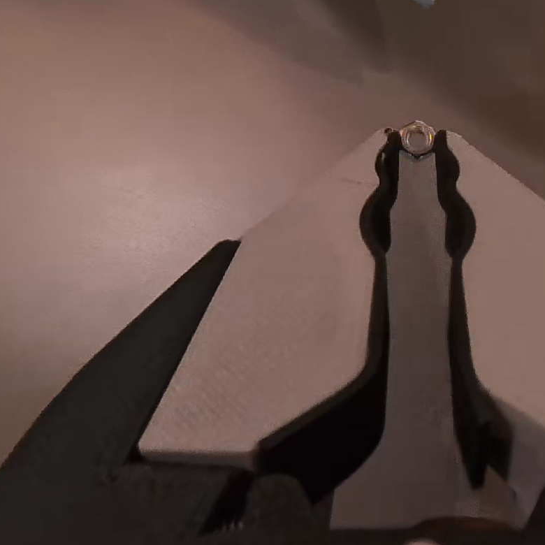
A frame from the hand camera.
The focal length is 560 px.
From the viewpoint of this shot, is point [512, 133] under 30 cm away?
yes

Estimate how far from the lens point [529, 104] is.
17.8 cm

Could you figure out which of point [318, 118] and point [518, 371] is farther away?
point [318, 118]

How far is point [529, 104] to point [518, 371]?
14.2 cm

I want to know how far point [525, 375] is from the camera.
6.9 cm

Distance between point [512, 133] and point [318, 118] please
7.0 cm

